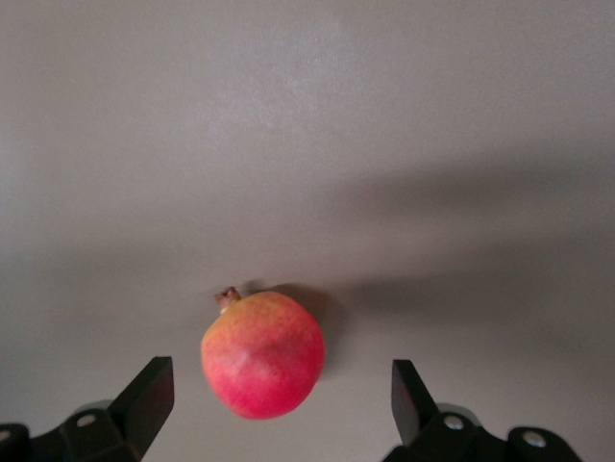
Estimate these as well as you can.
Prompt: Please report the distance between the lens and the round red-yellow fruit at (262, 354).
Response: 212 mm.

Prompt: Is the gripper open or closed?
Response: The gripper is open, with its two black fingers spread apart.

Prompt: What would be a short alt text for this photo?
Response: Pomegranate on a plain grey surface near a gripper

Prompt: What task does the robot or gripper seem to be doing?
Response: It seems to be approaching a piece of fruit to pick it up.

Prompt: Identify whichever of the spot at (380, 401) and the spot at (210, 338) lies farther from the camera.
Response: The spot at (380, 401).

